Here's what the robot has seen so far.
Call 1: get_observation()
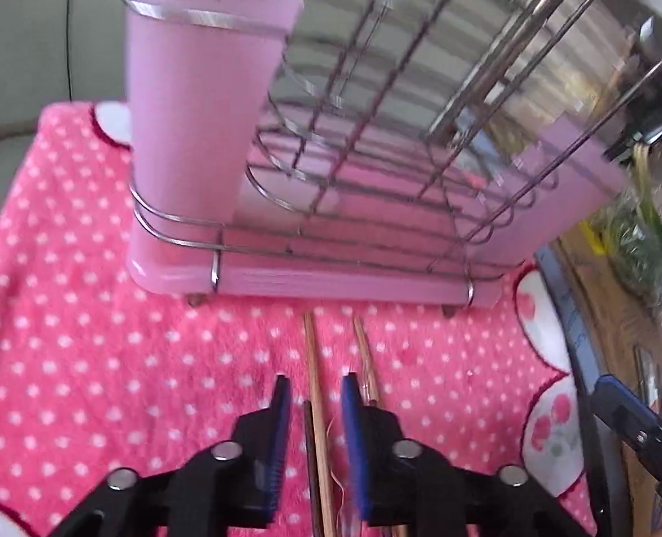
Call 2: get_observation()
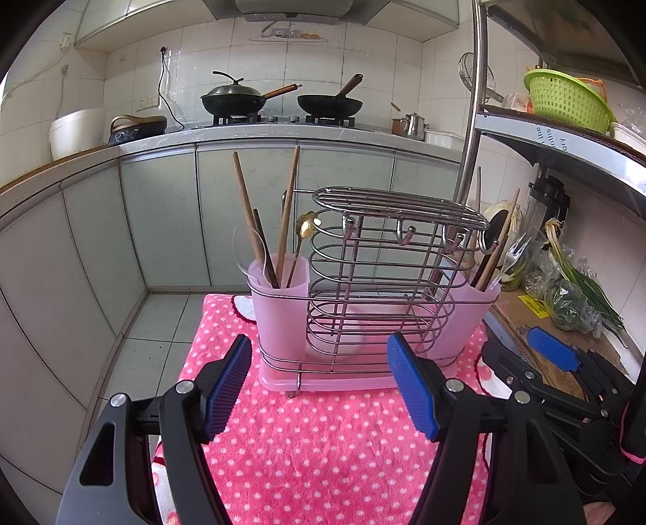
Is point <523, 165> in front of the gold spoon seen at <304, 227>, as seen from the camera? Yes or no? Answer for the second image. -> no
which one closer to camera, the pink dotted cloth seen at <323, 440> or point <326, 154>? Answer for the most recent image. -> pink dotted cloth seen at <323, 440>
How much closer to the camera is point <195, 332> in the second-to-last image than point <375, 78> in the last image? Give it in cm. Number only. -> 95.1
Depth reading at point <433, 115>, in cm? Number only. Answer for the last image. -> 111.7
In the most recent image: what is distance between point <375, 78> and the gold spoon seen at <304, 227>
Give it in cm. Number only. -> 148.3
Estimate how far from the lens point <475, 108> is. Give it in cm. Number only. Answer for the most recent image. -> 40.6
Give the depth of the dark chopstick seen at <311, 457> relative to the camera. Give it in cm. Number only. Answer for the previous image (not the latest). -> 17.0
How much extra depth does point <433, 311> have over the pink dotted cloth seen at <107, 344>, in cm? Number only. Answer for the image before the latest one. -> 10.3
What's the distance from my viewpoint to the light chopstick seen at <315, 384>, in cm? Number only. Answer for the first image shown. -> 19.4
